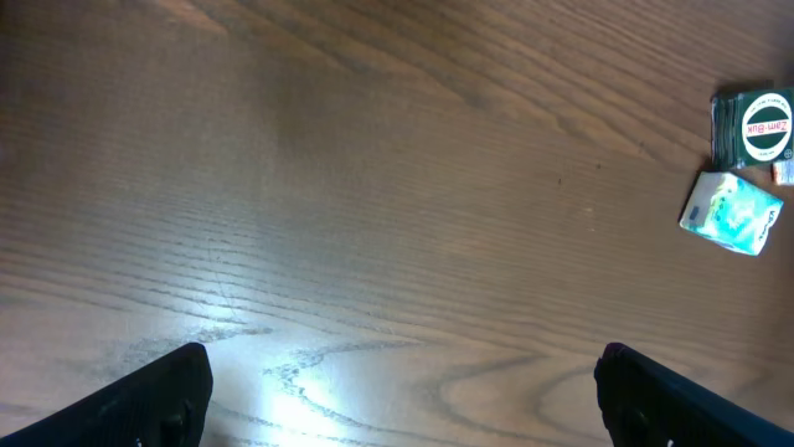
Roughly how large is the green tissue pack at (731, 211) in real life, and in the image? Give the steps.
Physical size ~ 7.9 cm
Endpoints: (691, 193), (769, 229)
Size in pixels = sqrt((769 - 691)**2 + (229 - 193)**2) = 86 px
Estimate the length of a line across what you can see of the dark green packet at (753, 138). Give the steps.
Physical size ~ 6.1 cm
Endpoints: (753, 92), (753, 164)
Size in pixels = 164 - 92 = 72 px
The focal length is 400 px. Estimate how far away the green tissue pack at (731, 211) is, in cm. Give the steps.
Distance = focal length * physical size / size in pixels = 400 * 7.9 / 86 = 36.7 cm
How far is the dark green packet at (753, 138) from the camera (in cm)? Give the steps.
Distance = focal length * physical size / size in pixels = 400 * 6.1 / 72 = 33.9 cm
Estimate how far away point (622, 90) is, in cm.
32.6
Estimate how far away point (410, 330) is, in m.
0.306
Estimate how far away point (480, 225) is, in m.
0.309
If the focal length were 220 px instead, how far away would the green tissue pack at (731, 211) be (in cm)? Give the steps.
Distance = focal length * physical size / size in pixels = 220 * 7.9 / 86 = 20.2 cm
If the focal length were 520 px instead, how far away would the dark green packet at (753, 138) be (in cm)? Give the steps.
Distance = focal length * physical size / size in pixels = 520 * 6.1 / 72 = 44.1 cm
